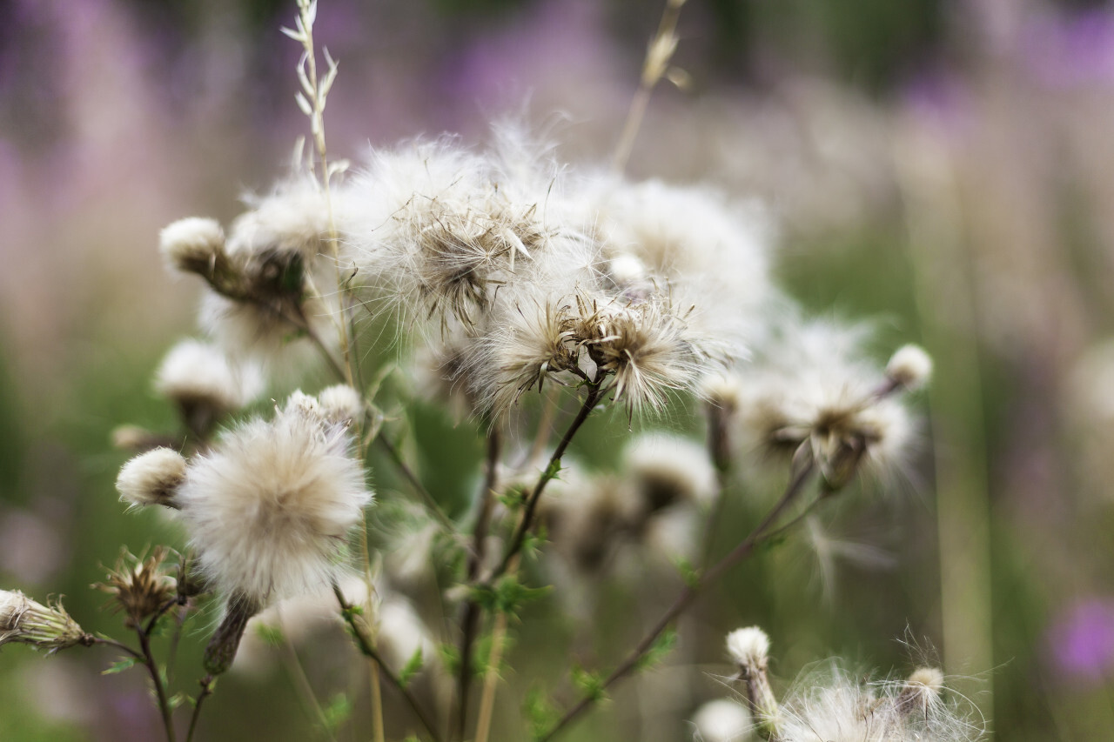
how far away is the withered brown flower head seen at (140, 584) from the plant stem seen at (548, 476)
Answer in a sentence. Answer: Taking depth into account, the plant stem seen at (548, 476) and the withered brown flower head seen at (140, 584) are 0.066 meters apart.
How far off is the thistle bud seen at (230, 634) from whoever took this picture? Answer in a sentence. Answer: The range from the camera to the thistle bud seen at (230, 634) is 0.128 meters.
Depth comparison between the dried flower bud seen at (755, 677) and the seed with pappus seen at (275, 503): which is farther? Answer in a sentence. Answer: Of the dried flower bud seen at (755, 677) and the seed with pappus seen at (275, 503), the camera is farther from the dried flower bud.
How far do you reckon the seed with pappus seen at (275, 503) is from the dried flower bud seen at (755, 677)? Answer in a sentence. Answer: Taking depth into account, the seed with pappus seen at (275, 503) and the dried flower bud seen at (755, 677) are 0.086 meters apart.
